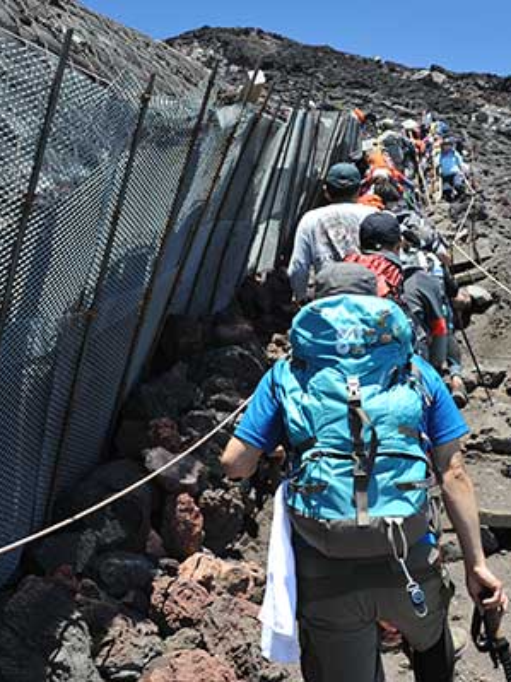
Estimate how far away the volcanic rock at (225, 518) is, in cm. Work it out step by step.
Opposite edges: (222, 485), (222, 553)
Real size: about 34.6 cm
Size in pixels = 553 - 485 = 68 px
Focal length: about 960 px
Depth = focal length * real size / size in pixels = 960 * 34.6 / 68 = 488.5 cm
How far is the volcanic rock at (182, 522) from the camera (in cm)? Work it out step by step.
Opposite edges: (182, 492), (182, 560)
Real size: about 32.1 cm
Size in pixels = 560 - 492 = 68 px
Depth = focal length * real size / size in pixels = 960 * 32.1 / 68 = 453.2 cm
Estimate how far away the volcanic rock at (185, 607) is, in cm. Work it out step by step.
Opposite edges: (149, 601), (212, 601)
Real size: about 26.8 cm
Size in pixels = 212 - 149 = 63 px
Depth = focal length * real size / size in pixels = 960 * 26.8 / 63 = 408.4 cm
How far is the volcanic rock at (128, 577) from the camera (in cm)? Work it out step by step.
Opposite edges: (93, 571), (156, 571)
Real size: about 26.7 cm
Size in pixels = 156 - 93 = 63 px
Depth = focal length * real size / size in pixels = 960 * 26.7 / 63 = 406.9 cm
